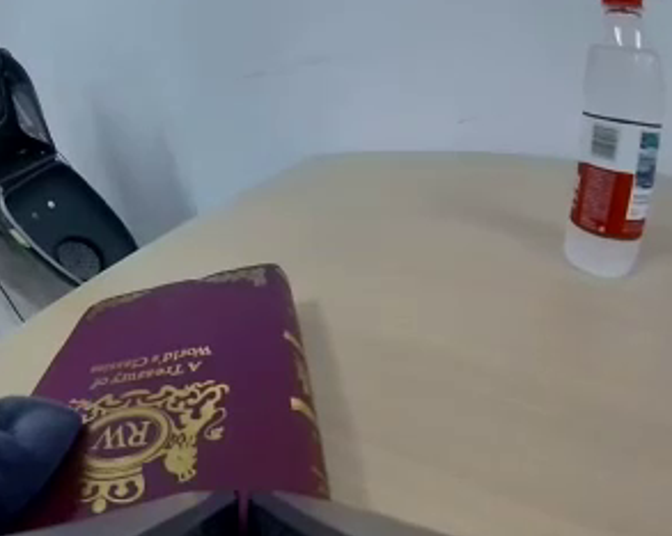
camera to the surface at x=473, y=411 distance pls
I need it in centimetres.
18.3
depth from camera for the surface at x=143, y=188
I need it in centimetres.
134.7
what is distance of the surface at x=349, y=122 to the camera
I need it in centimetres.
85.8
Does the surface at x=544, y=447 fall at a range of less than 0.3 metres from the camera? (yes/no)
Yes.
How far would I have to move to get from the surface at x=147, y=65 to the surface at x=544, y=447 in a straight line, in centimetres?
141.4
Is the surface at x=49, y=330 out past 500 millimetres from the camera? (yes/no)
No.
